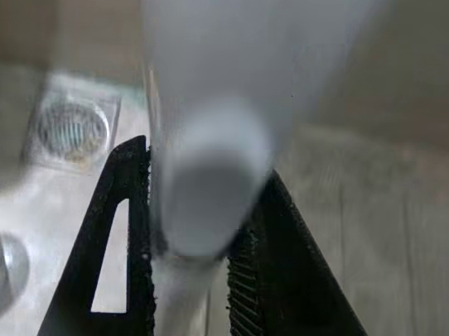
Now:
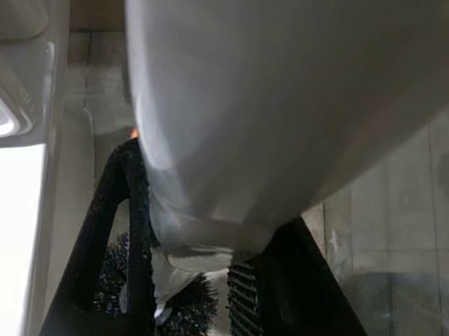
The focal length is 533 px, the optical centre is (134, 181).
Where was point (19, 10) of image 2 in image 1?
out of view
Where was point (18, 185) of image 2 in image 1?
out of view
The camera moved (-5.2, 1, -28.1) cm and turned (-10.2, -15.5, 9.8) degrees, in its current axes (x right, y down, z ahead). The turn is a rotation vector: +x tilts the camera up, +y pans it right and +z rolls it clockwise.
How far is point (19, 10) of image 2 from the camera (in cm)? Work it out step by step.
Same point in image 1: out of view, so can't triangulate
Depth: about 38.5 cm
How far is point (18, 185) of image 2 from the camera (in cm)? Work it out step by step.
Same point in image 1: out of view, so can't triangulate
Depth: about 43.3 cm
